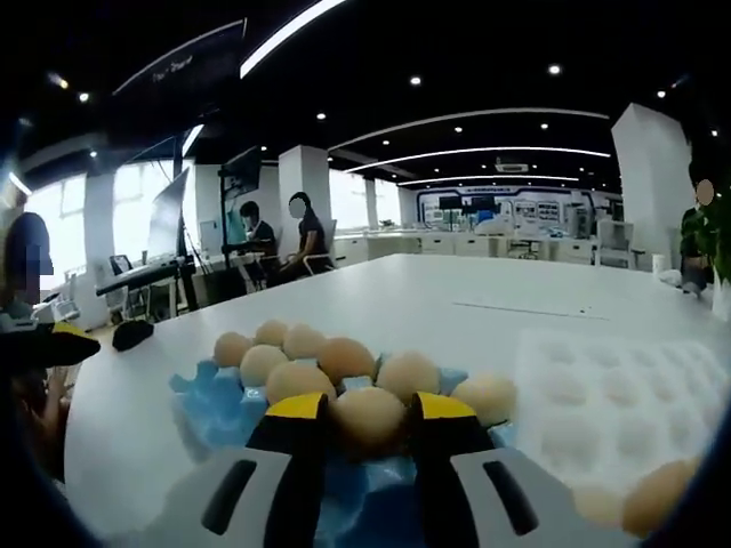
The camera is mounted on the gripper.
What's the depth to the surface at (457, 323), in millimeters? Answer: around 328 millimetres
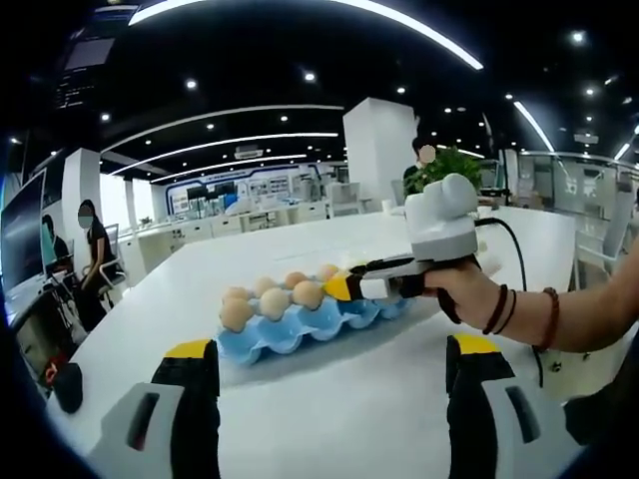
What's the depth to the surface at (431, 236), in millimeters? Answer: around 173 millimetres
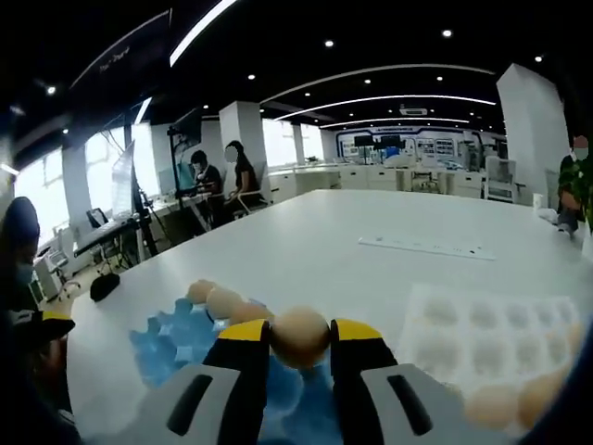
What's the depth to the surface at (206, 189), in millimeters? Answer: around 2165 millimetres
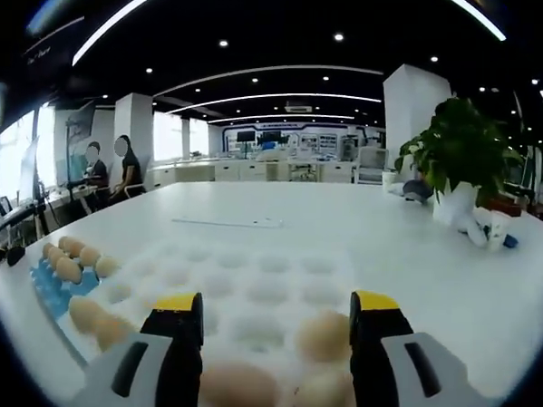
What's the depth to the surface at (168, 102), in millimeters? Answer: around 4756 millimetres
